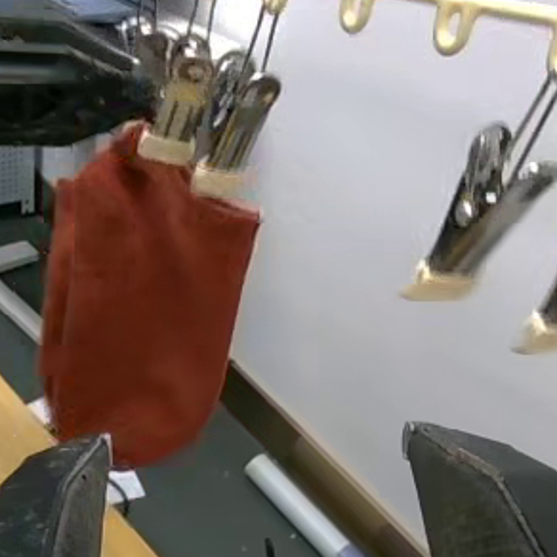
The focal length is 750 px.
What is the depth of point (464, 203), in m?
0.206
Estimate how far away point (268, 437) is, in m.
1.301
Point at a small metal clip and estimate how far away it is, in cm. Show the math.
Position in the image: (498, 189)
Edges: (464, 172), (521, 217)
Span in pixels = √((521 − 464)² + (217 − 172)²) = 73 px
Physical span ≈ 2.1 cm
Distance = focal length × physical span ÷ span in pixels = 750 × 2.1 ÷ 73 = 21.6 cm
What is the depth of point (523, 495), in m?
0.074
